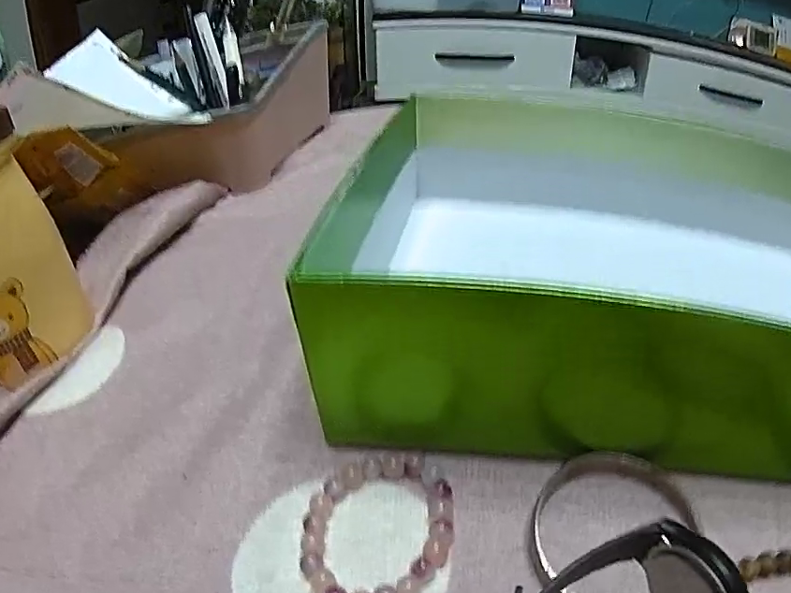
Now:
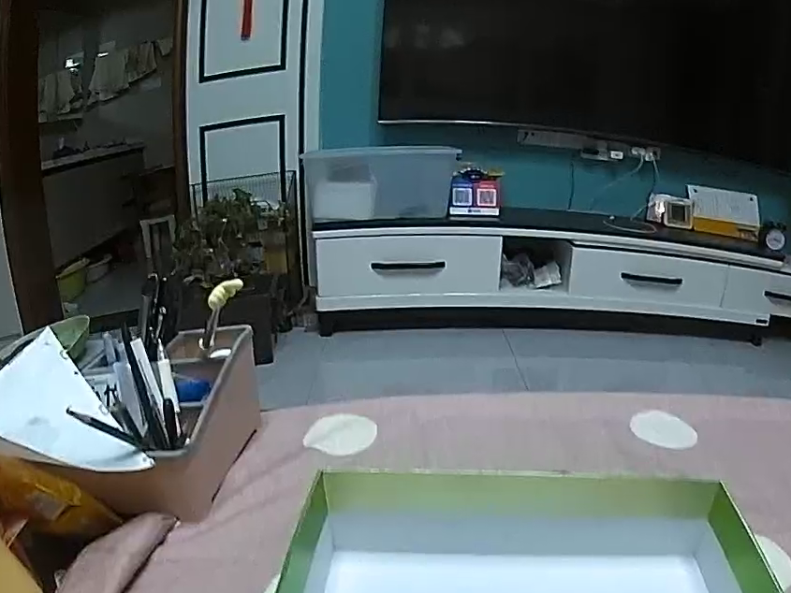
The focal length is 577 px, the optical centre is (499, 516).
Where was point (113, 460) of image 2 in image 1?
[165, 117]
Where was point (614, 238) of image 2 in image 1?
[694, 50]
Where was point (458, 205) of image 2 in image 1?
[530, 3]
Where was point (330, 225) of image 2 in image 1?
[392, 16]
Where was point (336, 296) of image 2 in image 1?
[396, 86]
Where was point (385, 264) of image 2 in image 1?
[450, 54]
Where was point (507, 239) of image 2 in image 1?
[581, 39]
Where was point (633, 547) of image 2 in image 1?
[758, 230]
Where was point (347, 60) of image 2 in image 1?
out of view
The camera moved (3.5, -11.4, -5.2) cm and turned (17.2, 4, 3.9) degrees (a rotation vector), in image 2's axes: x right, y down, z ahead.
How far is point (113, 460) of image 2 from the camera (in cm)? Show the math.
Match in image 1: (165, 117)
Lens distortion: too large to triangulate
Depth ≈ 35.1 cm
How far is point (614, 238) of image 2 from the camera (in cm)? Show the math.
Match in image 1: (694, 50)
Lens distortion: too large to triangulate
Depth ≈ 173.6 cm
